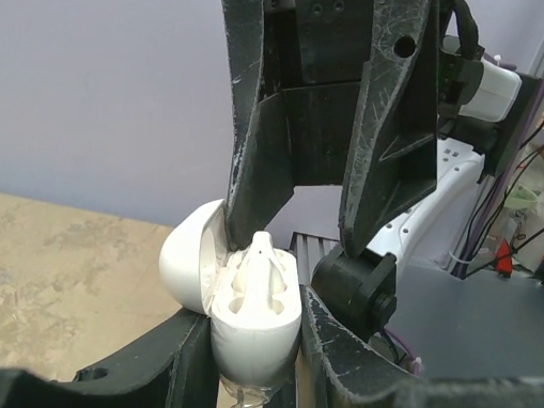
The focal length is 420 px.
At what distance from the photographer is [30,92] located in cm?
67.3

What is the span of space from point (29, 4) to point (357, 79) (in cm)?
62.6

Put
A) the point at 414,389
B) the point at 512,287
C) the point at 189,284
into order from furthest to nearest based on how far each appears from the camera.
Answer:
the point at 512,287 → the point at 189,284 → the point at 414,389

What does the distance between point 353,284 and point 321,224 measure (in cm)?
34.6

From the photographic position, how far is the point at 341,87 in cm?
19.3

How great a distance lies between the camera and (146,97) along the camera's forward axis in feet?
2.18

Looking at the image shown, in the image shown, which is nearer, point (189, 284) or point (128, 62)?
point (189, 284)

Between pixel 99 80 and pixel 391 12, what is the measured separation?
0.60 meters

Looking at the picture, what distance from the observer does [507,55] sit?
616 mm

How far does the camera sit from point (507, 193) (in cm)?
68.4

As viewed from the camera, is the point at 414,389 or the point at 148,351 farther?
the point at 148,351

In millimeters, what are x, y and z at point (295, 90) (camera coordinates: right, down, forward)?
(11, -54, 200)

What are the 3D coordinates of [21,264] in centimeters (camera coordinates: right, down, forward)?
(-32.7, 7.9, 54.4)

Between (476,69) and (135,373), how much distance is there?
30.9cm

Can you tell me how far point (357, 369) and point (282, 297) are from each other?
3.7 centimetres

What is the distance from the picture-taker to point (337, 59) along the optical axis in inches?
7.44

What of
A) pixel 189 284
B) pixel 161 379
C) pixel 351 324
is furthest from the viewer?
pixel 351 324

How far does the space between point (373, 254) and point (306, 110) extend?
10.50 inches

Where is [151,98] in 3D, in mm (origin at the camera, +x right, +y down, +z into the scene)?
(-189, -164, 666)

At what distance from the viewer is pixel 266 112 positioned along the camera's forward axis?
177 mm

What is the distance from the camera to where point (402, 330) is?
0.56m

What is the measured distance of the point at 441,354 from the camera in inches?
21.03

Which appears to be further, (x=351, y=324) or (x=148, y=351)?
(x=351, y=324)
